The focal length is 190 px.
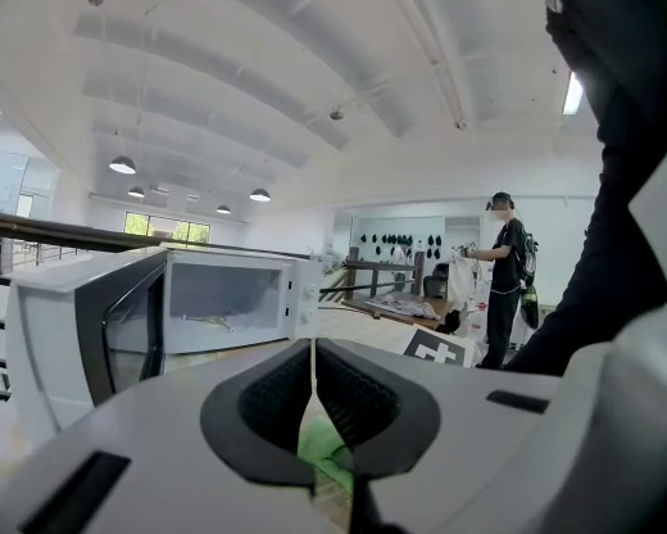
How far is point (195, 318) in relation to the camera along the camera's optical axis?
1.612ft

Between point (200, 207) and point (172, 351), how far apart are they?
20.136ft

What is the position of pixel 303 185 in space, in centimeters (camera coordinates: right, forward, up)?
(-75.0, 464.7, 208.2)

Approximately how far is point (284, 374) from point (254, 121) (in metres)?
4.328

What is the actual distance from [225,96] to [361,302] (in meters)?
3.808

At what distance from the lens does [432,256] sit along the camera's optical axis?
4348 millimetres

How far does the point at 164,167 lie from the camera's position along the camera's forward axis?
3665 millimetres

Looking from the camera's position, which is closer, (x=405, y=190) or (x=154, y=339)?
(x=154, y=339)

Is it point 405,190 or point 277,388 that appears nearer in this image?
point 277,388

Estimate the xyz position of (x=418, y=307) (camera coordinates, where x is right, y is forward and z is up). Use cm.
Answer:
(52.2, 115.8, -25.2)

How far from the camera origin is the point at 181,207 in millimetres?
4516

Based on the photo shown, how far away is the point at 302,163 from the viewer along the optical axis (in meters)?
4.514

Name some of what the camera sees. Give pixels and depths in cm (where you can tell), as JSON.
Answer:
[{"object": "green cloth", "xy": [322, 448]}, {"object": "person", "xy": [503, 276]}, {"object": "white microwave", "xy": [204, 301], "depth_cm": 53.5}]

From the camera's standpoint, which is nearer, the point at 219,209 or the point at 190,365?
the point at 190,365

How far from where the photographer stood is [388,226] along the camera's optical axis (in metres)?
4.911

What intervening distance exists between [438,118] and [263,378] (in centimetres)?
393.8

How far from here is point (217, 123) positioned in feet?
9.364

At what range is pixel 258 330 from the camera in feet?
1.643
